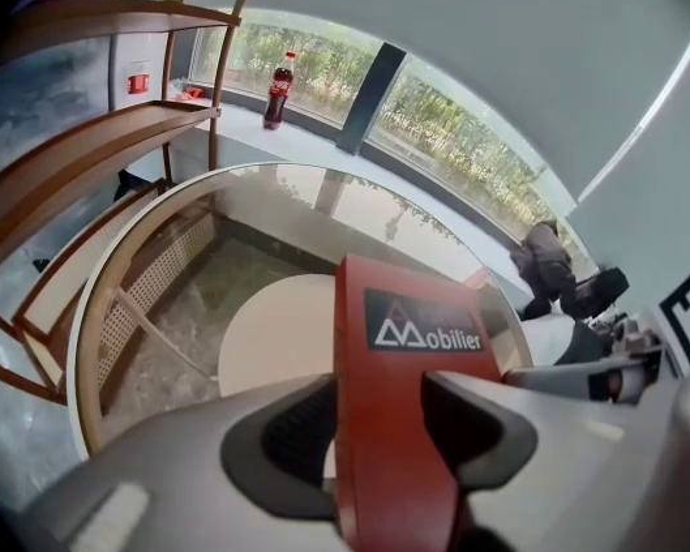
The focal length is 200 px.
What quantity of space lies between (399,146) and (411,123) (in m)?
0.102

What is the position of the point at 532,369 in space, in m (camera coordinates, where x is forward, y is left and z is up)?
(0.090, -0.126, -0.067)

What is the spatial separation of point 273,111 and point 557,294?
1238 mm

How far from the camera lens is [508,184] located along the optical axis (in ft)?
2.047

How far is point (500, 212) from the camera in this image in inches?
28.13

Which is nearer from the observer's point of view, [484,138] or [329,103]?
[484,138]

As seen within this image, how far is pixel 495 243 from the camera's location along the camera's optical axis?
2.305ft

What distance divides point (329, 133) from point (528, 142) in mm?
682

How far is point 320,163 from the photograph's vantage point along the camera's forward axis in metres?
0.502

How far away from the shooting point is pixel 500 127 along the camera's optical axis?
484 millimetres

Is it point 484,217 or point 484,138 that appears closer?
point 484,138

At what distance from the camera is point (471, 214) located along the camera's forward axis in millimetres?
702

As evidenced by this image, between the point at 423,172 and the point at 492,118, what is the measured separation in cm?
34.5

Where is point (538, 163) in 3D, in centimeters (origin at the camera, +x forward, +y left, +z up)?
(50.4, -76.7, 47.5)

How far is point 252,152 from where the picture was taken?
1.489ft

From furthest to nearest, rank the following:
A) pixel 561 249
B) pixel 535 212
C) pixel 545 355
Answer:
pixel 535 212 → pixel 561 249 → pixel 545 355

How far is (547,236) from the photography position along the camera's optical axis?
55.4 centimetres
